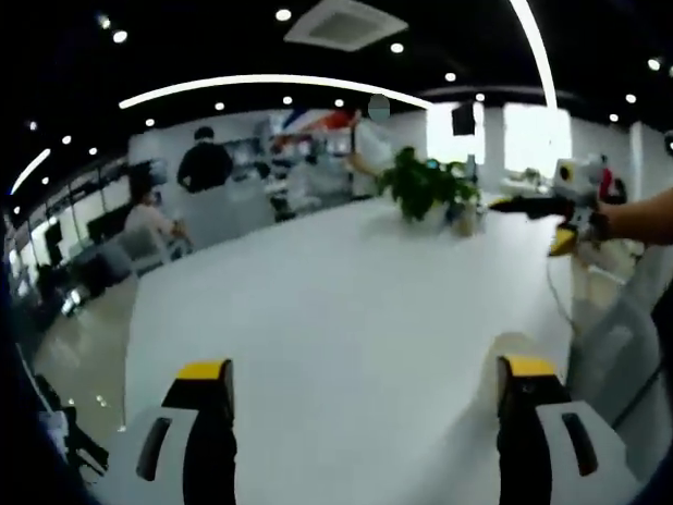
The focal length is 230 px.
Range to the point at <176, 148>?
Roughly 359cm from the viewpoint.
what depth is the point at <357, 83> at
The depth is 361cm.
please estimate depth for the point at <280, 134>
491cm, roughly.
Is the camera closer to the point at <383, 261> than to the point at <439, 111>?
Yes
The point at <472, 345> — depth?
Roughly 32cm from the viewpoint.
